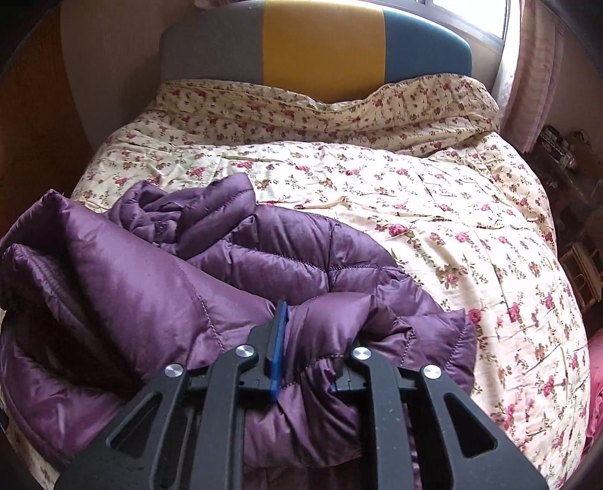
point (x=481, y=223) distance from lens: 11.2 inches
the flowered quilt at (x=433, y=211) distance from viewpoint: 12.1 inches
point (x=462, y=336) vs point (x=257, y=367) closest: Point (x=257, y=367)
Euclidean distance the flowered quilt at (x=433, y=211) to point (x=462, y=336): 9.4 inches
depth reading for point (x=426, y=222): 9.6 inches
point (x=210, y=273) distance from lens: 6.8 inches
